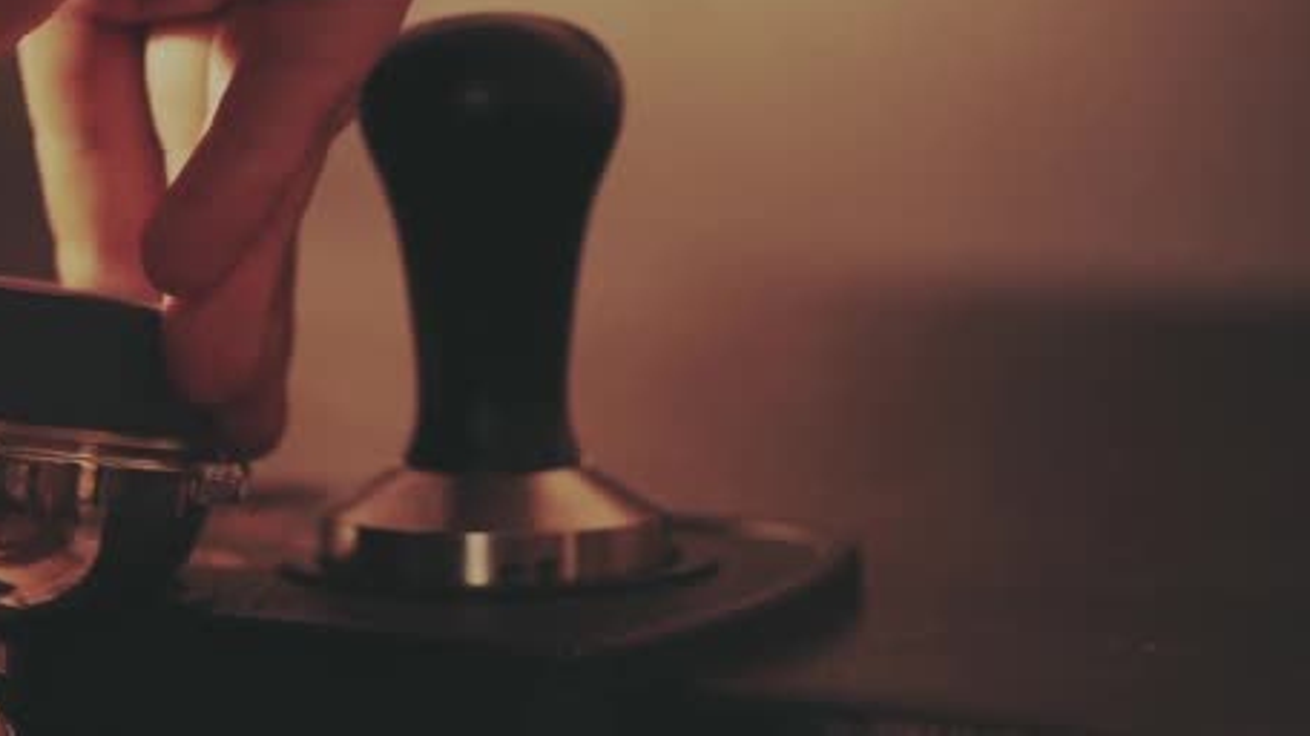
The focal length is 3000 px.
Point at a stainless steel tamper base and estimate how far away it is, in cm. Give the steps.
Pixel: (495, 533)
Edges: (320, 536), (670, 533)
Size in the image = sqrt((670 - 320)^2 + (536 - 533)^2) = 350 px
True size ≈ 5.8 cm
Depth = focal length * true size / size in the image = 3000 * 5.8 / 350 = 49.7 cm
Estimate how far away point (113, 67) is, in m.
0.545
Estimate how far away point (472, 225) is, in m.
0.514
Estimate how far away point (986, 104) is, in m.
0.618
